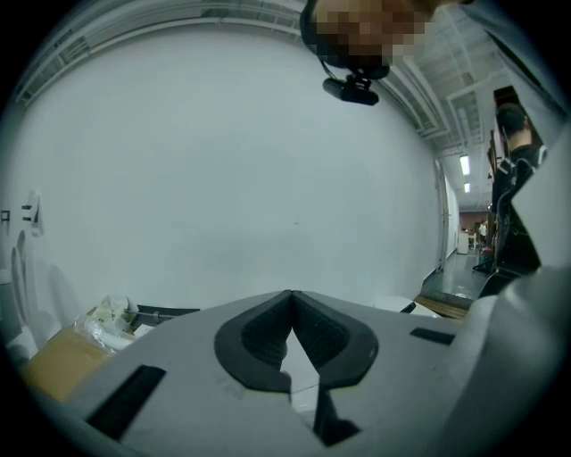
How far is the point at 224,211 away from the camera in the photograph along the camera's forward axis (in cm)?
44.5

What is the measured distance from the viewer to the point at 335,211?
595 mm

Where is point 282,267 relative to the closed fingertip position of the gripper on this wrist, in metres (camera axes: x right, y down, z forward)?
(-0.025, 0.102, 0.410)

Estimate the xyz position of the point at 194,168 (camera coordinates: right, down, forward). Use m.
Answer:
(-0.330, -0.213, 0.401)

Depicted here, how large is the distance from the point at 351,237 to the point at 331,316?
63.4 centimetres

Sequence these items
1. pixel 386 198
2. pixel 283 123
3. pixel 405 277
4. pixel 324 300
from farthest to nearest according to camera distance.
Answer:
pixel 405 277 > pixel 386 198 > pixel 283 123 > pixel 324 300

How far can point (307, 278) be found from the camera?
21.87 inches

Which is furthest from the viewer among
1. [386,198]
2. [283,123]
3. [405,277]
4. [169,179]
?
[405,277]

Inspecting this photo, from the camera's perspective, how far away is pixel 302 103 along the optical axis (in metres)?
0.532

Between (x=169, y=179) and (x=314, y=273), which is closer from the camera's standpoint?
(x=169, y=179)

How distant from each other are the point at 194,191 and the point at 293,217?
0.378 metres

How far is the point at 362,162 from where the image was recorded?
25.74 inches

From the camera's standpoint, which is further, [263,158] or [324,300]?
[263,158]

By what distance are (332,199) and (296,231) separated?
0.747ft

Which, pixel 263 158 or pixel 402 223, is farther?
pixel 402 223

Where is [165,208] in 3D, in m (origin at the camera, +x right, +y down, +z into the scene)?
(-0.421, -0.069, 0.373)

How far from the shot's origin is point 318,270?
22.47 inches

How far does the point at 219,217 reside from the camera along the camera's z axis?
1.446 ft

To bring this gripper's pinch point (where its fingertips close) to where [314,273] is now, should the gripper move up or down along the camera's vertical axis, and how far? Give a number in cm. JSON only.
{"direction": "down", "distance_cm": 14.6}

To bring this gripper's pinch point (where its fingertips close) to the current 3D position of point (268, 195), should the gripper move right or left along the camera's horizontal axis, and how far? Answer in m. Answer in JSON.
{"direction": "left", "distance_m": 0.075}

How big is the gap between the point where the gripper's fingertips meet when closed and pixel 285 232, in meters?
0.413

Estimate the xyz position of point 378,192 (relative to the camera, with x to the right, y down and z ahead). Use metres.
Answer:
(0.544, -0.212, 0.695)

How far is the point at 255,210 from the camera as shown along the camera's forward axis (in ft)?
1.581

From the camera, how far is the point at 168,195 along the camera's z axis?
374 millimetres

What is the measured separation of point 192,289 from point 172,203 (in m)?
0.318

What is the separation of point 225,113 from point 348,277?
3.059 feet

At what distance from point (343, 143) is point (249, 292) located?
0.836m
